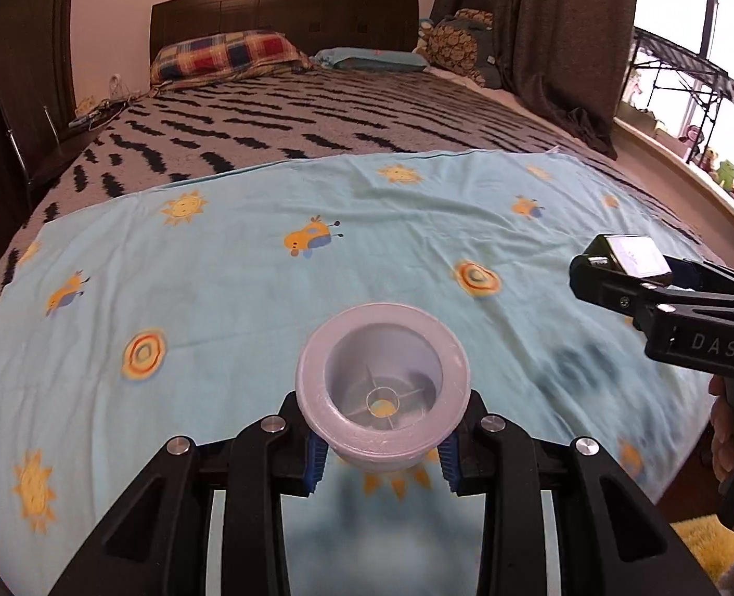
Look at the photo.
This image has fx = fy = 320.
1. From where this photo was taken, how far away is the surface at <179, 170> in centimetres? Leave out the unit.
42
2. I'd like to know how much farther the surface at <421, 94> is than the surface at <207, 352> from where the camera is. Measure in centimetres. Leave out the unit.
71
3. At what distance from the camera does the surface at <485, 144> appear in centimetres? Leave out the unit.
56
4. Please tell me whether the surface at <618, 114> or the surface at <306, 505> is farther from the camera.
surface at <618, 114>
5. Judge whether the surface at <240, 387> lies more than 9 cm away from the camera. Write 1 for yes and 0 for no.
1
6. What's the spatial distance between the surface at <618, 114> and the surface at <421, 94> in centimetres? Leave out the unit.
101
